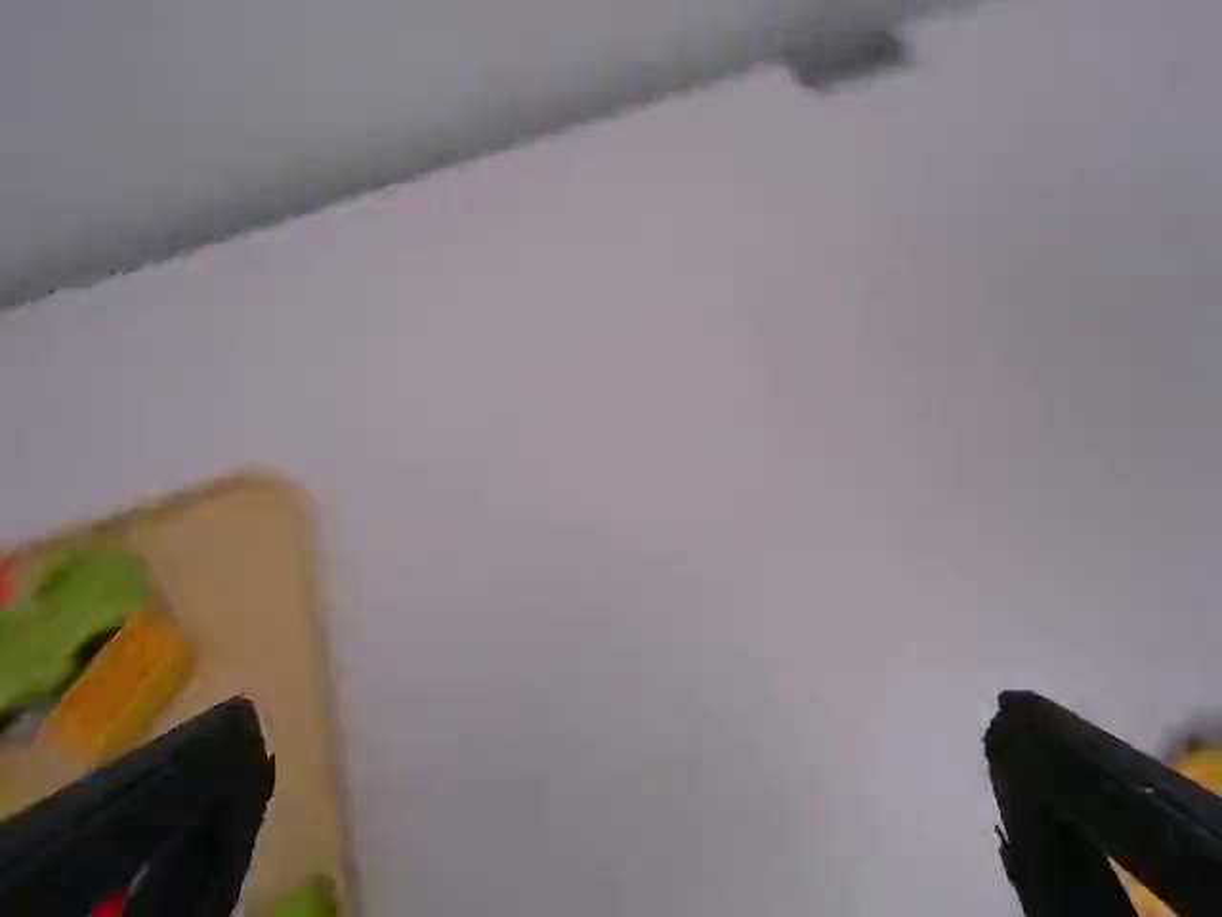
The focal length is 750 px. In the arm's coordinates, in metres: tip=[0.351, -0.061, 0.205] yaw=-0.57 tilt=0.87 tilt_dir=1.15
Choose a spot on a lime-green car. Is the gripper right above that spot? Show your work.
Lime-green car: at (86, 587)
Spot straight below the gripper: (731, 767)
Offset right in the picture ≈ -0.307 m
Offset up in the picture ≈ 0.084 m
Picture right, in the arm's axes = (cos(yaw), sin(yaw)) = (cos(-0.57), sin(-0.57)) = (0.842, -0.540)
Picture up, in the arm's axes = (-sin(yaw), cos(yaw)) = (0.540, 0.842)
Move = offset right × picture right + offset up × picture up = -0.307 × (0.842, -0.540) + 0.084 × (0.540, 0.842) = (-0.213, 0.237) m
Target = tip + move = (0.351, -0.061) + (-0.213, 0.237) = (0.138, 0.176) m
Length of the move = √((-0.213)² + 0.237²) = 0.319 m
Lined up (within 0.02 m)? 0.319 ≥ 0.02, so no
